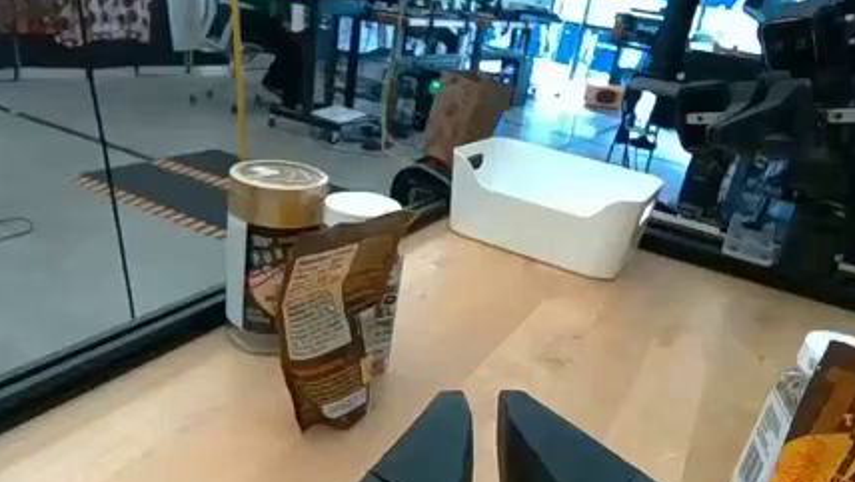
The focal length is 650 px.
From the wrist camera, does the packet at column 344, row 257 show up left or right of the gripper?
left
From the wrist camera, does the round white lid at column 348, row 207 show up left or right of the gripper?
left
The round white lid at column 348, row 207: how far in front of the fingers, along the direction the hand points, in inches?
about 10.6 in
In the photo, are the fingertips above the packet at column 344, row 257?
no
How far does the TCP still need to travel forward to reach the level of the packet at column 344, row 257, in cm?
about 22.3 cm
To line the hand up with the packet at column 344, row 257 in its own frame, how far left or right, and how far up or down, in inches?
left by 1.9 in, then down by 1.1 in
